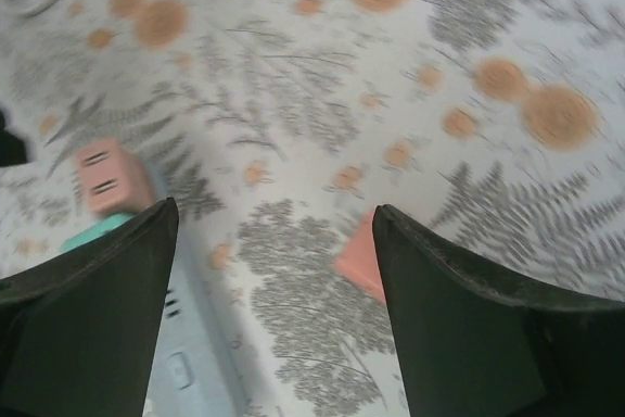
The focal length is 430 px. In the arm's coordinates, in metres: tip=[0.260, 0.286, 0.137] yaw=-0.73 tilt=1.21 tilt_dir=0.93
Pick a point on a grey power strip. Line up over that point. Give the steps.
Grey power strip: pixel (194, 384)
Where the gripper would land: (322, 252)
Gap right in the image: about -0.068 m
Gap up in the image: about -0.073 m
Image right, in the arm's axes = (cos(yaw), sin(yaw)) = (cos(-0.73), sin(-0.73)) = (0.745, -0.667)
Image up, in the arm's axes = (-sin(yaw), cos(yaw)) = (0.667, 0.745)
Move = gap right * image right + gap up * image up = -0.068 * (0.745, -0.667) + (-0.073) * (0.667, 0.745) = (-0.099, -0.009) m
New position = tip + move = (0.260, 0.286) + (-0.099, -0.009) = (0.161, 0.277) m
Distance to move = sqrt((-0.099)^2 + (-0.009)^2) = 0.099 m
Lined up already (within 0.02 m)? 0.099 >= 0.02, so no
